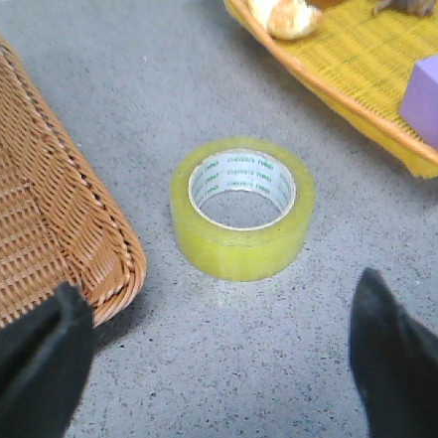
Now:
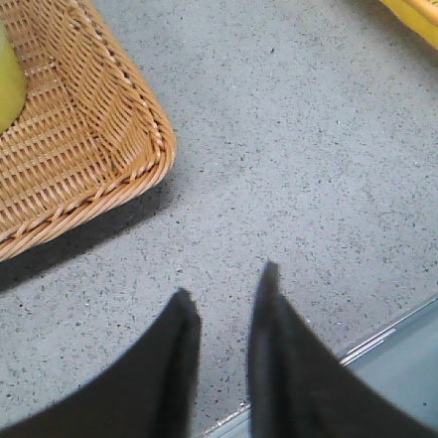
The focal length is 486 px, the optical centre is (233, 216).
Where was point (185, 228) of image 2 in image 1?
[158, 346]
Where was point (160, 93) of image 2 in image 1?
[132, 209]
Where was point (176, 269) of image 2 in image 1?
[149, 393]
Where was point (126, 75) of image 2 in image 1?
[97, 197]
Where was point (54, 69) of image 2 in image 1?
[27, 189]
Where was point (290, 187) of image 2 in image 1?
[264, 295]
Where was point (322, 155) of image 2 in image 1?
[294, 262]
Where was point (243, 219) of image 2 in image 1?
[218, 332]
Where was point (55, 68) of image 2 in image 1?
[28, 188]
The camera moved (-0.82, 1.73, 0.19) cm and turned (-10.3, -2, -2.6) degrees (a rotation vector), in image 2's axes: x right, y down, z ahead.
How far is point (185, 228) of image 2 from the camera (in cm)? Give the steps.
Same point in image 1: (158, 346)
Lens distortion: small
Corrected for the turn = (158, 346) rotated by (10.3, 2, 2.6) degrees = (174, 252)
Shift in y = 252 − 228 = 24 px
Pixels from centre = 252 − 216 = 36 px
Depth = (focal length × move down − pixels from centre × move ahead) ÷ shift = (486 × 1.73 − 36 × 0.19) ÷ 24 = (840.78 − 6.84) ÷ 24 = 833.94 ÷ 24 = 34.7 cm
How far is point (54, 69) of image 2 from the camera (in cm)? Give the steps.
Same point in image 1: (27, 189)
Lens distortion: small
Corrected for the turn = (27, 189) rotated by (10.3, 2, 2.6) degrees = (45, 91)
Shift in y = 91 − 69 = 22 px
Pixels from centre = 91 − 216 = -125 px
Depth = (focal length × move down − pixels from centre × move ahead) ÷ shift = (486 × 1.73 − (-125) × 0.19) ÷ 22 = (840.78 − (-23.75)) ÷ 22 = 864.53 ÷ 22 = 39.3 cm
